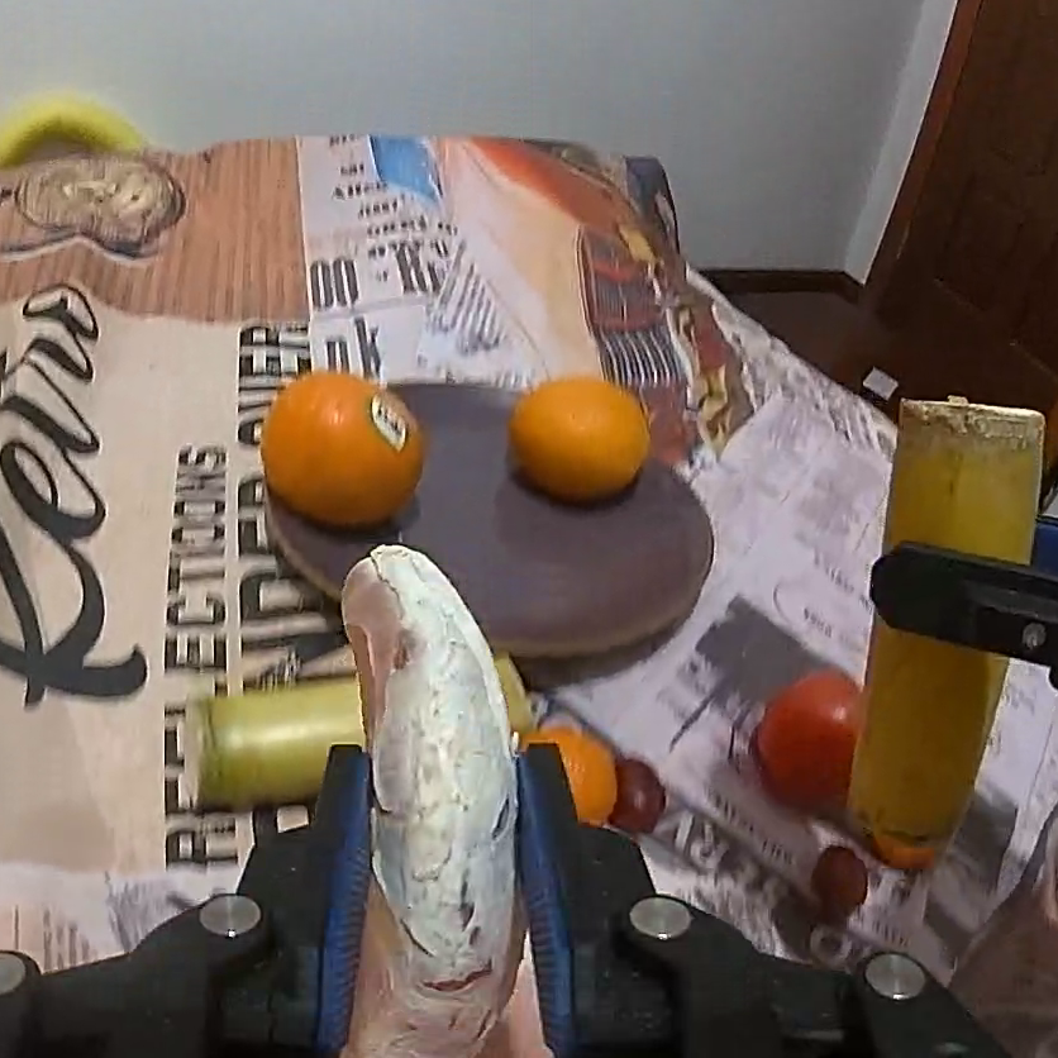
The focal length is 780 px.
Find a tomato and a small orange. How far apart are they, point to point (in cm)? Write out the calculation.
Tomato: at (802, 746), depth ≈ 24.9 cm
Small orange: at (338, 448), depth ≈ 28.9 cm
Offset across the image ≈ 19.7 cm
Depth offset = 28.9 − 24.9 = 4.0 cm
Distance = √(offset across the image² + depth offset²) = √(19.7² + 4.0²) = 20.1 cm
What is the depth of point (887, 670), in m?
0.155
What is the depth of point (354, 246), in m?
0.505
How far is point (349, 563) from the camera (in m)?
0.300
